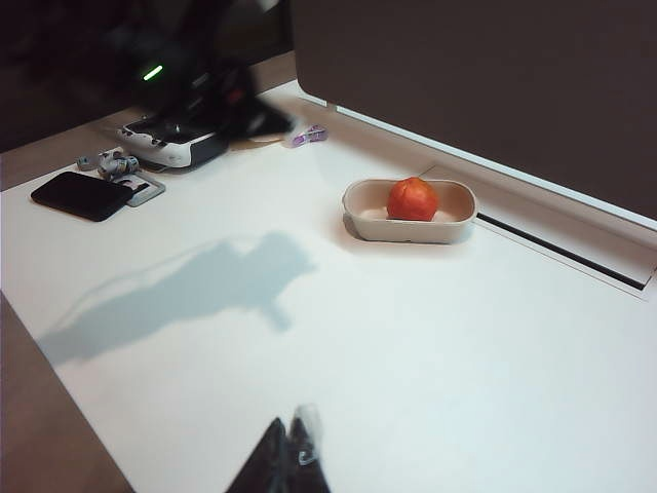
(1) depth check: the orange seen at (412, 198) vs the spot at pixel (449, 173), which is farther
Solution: The spot at pixel (449, 173) sits farther back.
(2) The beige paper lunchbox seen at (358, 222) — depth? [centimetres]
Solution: Close to 65.8 centimetres.
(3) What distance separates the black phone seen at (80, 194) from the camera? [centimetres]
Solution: Estimated at 78.7 centimetres.
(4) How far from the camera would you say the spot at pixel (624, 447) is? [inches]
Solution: Estimated at 17.1 inches.
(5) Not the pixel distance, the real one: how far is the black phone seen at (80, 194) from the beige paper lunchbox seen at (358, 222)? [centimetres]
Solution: I'd say 48.1 centimetres.
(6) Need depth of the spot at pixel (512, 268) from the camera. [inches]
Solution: Estimated at 24.8 inches.
